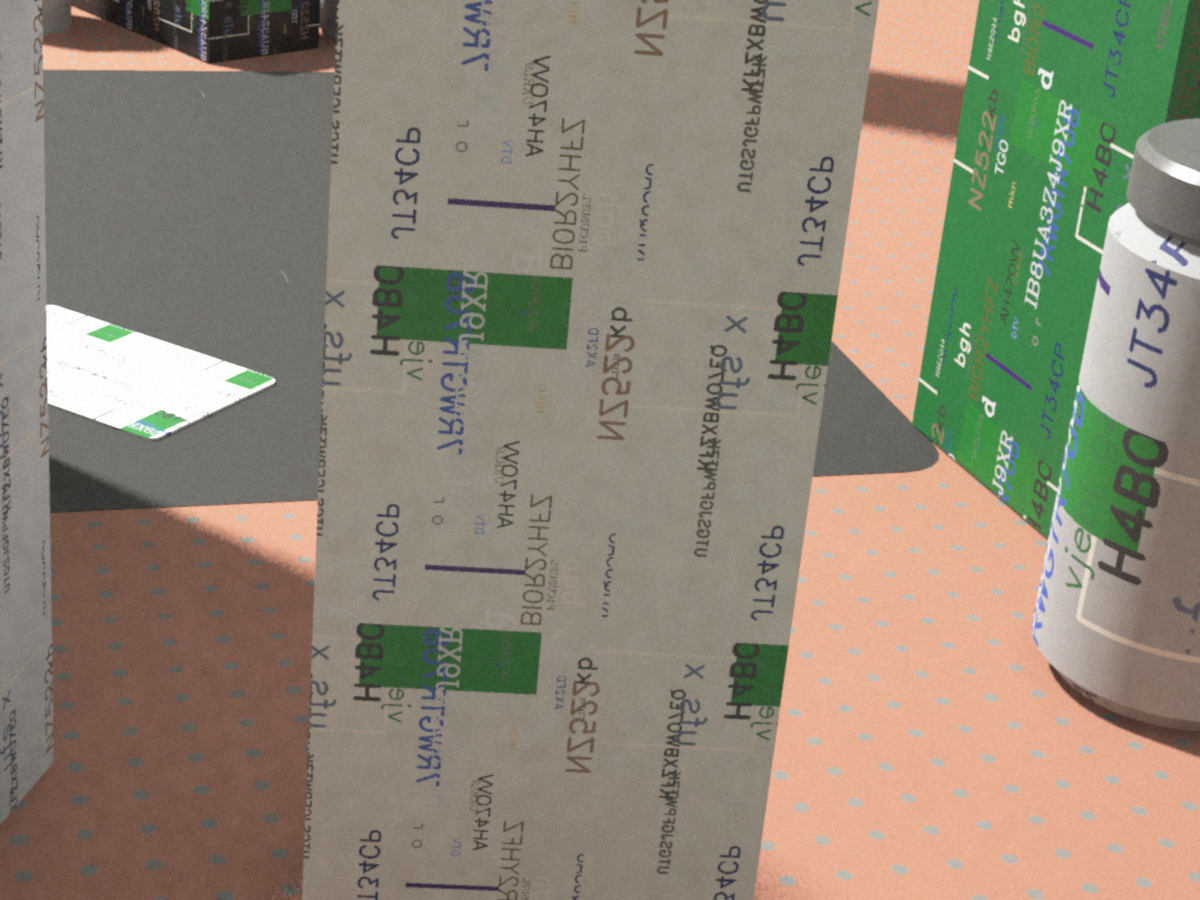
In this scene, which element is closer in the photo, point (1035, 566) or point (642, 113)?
point (642, 113)

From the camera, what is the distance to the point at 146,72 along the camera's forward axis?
90.7cm

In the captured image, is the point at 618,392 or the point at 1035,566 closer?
the point at 618,392

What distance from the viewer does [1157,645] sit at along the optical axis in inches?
19.23

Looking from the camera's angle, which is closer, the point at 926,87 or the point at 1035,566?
the point at 1035,566

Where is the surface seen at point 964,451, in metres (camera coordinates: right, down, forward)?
(0.100, 0.000, 0.619)

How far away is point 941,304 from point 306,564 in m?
0.20

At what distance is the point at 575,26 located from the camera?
0.29 metres

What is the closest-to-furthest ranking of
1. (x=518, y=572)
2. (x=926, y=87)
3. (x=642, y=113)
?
(x=642, y=113) < (x=518, y=572) < (x=926, y=87)

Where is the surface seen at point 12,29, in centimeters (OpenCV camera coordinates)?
(-9.9, -7.1, 37.7)

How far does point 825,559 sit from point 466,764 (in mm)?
236

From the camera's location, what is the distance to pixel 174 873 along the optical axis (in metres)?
0.42

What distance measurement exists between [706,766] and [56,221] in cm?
45.8

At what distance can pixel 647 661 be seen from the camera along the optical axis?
334 mm

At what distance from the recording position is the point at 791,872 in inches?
17.25

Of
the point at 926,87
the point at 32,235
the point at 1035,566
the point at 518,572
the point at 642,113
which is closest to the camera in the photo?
the point at 642,113

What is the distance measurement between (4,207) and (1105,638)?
0.834 feet

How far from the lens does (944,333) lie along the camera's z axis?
62.4cm

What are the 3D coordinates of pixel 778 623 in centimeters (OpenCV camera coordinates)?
(2.6, 2.6, 33.3)

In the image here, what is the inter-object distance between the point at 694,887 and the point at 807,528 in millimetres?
235

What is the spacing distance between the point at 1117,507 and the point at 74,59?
0.57m

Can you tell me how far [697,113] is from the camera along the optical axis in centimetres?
29.9

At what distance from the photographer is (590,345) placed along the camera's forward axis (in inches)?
12.31
